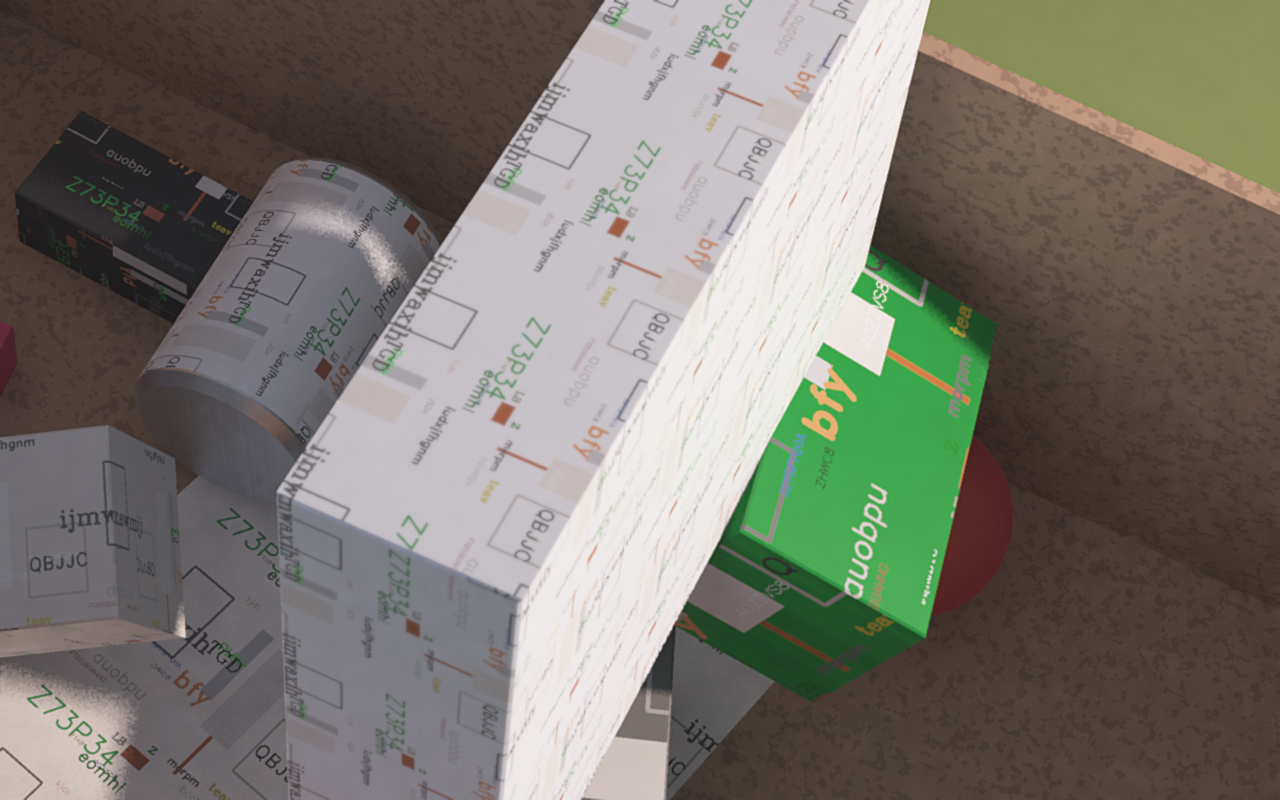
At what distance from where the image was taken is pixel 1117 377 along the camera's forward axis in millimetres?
947

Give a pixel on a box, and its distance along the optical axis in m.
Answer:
(851, 492), 0.847 m

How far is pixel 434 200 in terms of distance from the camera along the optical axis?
3.424ft

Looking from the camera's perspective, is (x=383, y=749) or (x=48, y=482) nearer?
(x=383, y=749)

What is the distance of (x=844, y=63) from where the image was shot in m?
0.69

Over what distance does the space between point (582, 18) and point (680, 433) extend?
0.901ft

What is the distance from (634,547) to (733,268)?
0.08 meters

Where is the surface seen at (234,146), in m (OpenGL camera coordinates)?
(-0.161, 0.101, -1.053)

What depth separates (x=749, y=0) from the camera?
68.5 centimetres

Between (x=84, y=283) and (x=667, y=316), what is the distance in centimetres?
45.0

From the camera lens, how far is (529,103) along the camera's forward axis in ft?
3.17

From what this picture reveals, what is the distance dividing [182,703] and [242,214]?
187mm

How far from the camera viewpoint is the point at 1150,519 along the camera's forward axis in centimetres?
101.0

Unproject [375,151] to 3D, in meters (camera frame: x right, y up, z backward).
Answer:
(-0.103, 0.097, -1.034)

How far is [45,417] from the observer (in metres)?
0.98

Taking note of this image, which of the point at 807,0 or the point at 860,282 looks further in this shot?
the point at 860,282

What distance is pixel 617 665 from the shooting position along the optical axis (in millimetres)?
730
